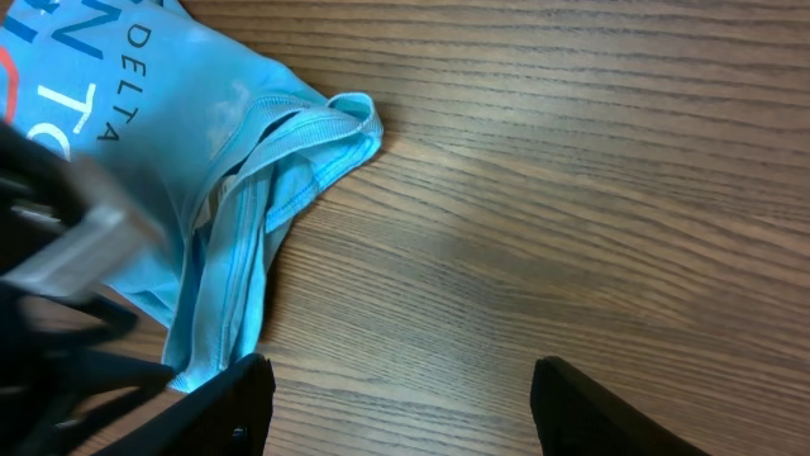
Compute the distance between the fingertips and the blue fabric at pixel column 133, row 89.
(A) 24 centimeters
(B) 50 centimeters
A
